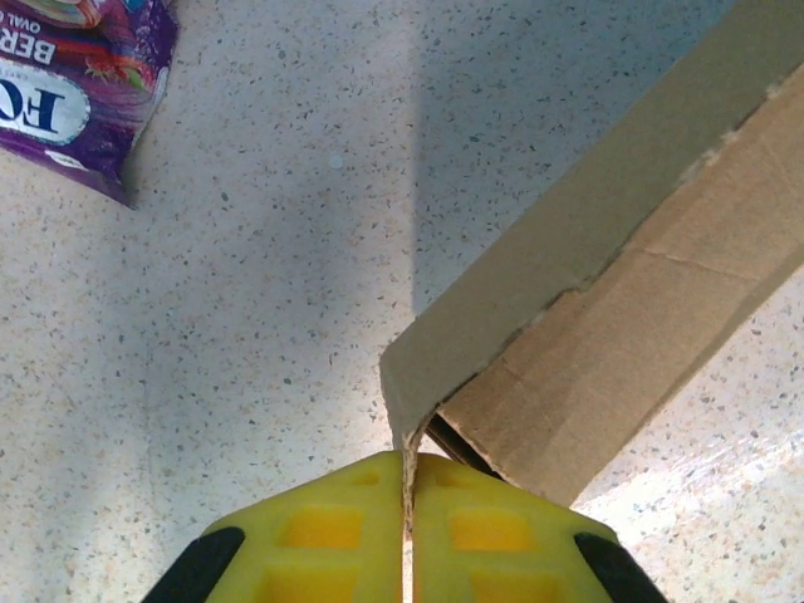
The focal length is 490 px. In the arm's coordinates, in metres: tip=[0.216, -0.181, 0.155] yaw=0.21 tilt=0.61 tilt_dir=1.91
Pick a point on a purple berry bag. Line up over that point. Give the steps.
Purple berry bag: at (84, 63)
Where the gripper would land: (437, 411)
Gap right in the picture ≈ -0.179 m
Gap up in the picture ≈ 0.175 m
Picture right, in the arm's axes = (cos(yaw), sin(yaw)) = (cos(0.21), sin(0.21)) = (0.978, 0.208)
Picture up, in the arm's axes = (-sin(yaw), cos(yaw)) = (-0.208, 0.978)
Move = gap right * picture right + gap up * picture up = -0.179 * (0.978, 0.208) + 0.175 * (-0.208, 0.978) = (-0.211, 0.134) m
Target = tip + move = (0.216, -0.181) + (-0.211, 0.134) = (0.005, -0.047) m
Distance to move = sqrt((-0.211)^2 + 0.134^2) = 0.250 m
Lined up to begin with (within 0.02 m)? 0.250 >= 0.02, so no
